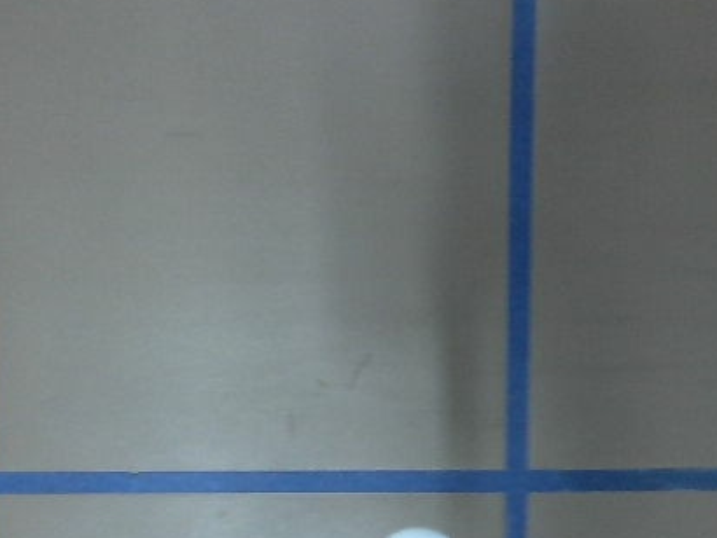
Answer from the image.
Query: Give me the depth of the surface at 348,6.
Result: around 35.2 cm
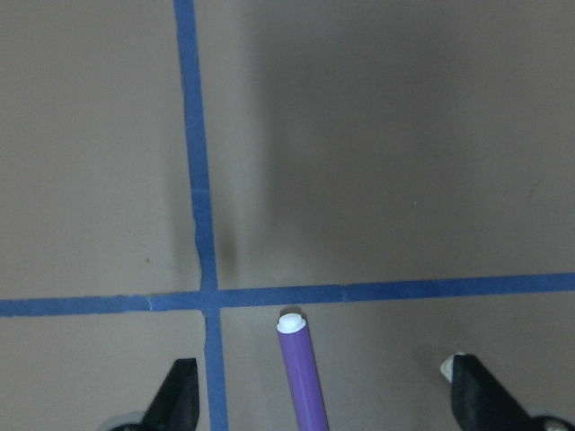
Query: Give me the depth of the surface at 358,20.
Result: around 20.4 cm
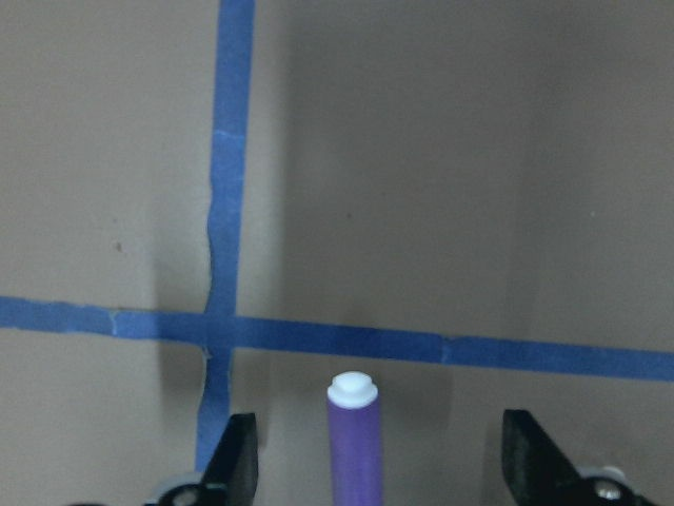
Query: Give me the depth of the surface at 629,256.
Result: around 15.2 cm
